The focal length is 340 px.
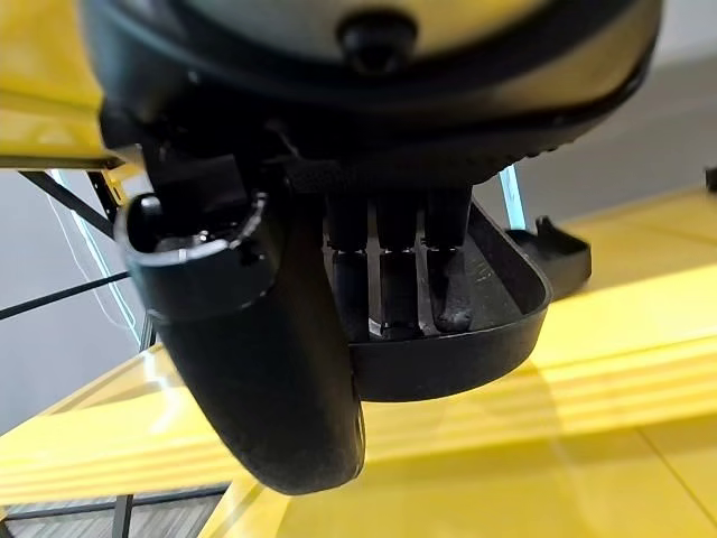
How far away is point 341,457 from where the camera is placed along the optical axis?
0.254 ft

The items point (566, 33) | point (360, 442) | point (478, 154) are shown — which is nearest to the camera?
point (566, 33)

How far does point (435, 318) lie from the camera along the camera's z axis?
0.106 metres

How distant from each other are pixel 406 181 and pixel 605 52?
0.037 meters

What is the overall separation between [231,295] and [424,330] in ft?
0.214

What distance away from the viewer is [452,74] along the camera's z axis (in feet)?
0.152

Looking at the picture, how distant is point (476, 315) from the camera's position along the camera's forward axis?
0.380 feet

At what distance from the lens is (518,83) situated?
1.84 inches

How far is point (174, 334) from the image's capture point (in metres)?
0.056

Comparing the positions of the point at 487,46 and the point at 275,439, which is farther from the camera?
the point at 275,439

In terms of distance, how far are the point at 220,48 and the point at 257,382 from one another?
5.1cm

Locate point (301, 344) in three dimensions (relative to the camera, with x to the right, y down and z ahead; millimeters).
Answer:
(-10, 12, 63)

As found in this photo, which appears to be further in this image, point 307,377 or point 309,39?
point 307,377

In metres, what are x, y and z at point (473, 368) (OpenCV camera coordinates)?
(0.030, 0.023, 0.088)

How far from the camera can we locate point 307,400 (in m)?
0.067

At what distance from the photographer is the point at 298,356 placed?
0.206 feet

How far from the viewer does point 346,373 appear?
0.251ft

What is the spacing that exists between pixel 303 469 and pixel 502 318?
80mm

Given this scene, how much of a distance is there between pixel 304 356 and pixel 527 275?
9.2cm

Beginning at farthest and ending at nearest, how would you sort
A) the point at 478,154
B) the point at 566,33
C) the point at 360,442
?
the point at 360,442, the point at 478,154, the point at 566,33

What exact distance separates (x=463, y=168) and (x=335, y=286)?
0.205 feet

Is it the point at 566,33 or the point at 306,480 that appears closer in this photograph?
the point at 566,33

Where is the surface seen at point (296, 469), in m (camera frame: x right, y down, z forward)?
(-0.013, 0.041, 0.073)
